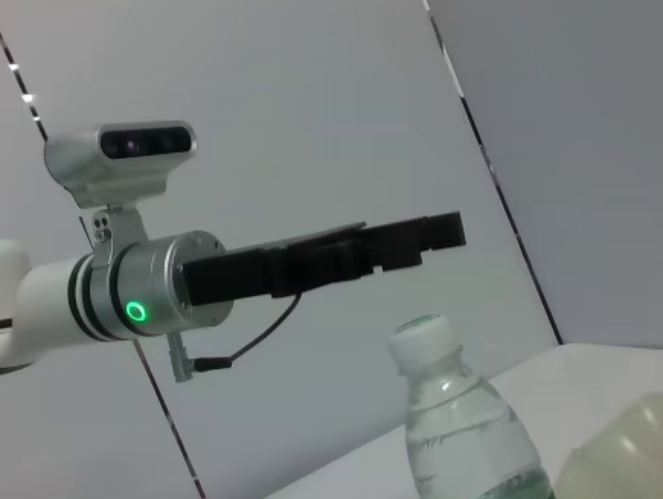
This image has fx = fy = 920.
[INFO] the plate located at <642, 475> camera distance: 53.4 cm
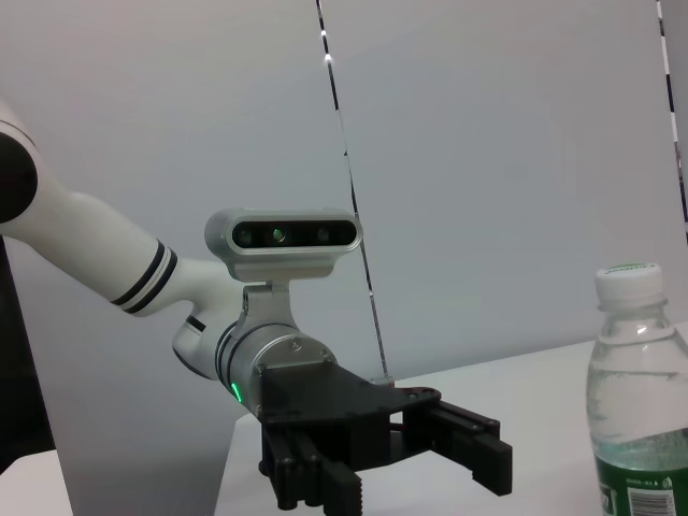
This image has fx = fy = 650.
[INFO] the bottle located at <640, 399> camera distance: 32.9 cm
